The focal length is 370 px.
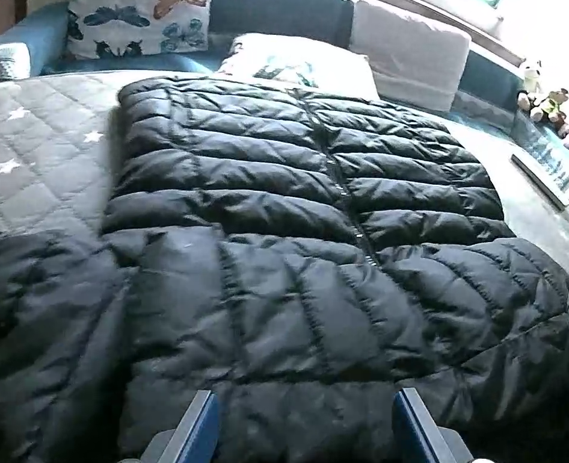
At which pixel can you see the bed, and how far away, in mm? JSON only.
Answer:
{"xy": [23, 139], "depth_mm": 375}

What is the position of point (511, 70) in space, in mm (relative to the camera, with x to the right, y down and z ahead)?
(1426, -1123, 1913)

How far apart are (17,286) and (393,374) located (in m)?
0.22

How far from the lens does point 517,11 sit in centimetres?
209.2

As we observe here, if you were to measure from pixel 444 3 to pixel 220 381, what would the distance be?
9.805 feet

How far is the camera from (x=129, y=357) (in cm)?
16.9

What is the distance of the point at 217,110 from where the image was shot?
1.362 feet

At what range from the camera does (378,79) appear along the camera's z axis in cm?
174.6

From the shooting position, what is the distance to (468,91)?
191.7cm

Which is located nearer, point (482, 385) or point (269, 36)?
point (482, 385)

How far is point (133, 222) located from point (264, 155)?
161 mm

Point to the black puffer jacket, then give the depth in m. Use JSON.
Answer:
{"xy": [305, 241], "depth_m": 0.301}

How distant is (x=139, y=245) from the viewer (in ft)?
0.77

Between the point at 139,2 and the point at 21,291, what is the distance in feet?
5.66

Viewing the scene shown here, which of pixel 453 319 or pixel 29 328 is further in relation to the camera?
pixel 453 319

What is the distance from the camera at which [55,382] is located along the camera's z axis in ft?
0.46

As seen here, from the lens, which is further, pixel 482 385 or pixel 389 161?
pixel 389 161

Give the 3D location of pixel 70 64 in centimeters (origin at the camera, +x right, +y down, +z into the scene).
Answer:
(-98.0, -80.9, 136.8)

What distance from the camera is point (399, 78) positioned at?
175.5 cm
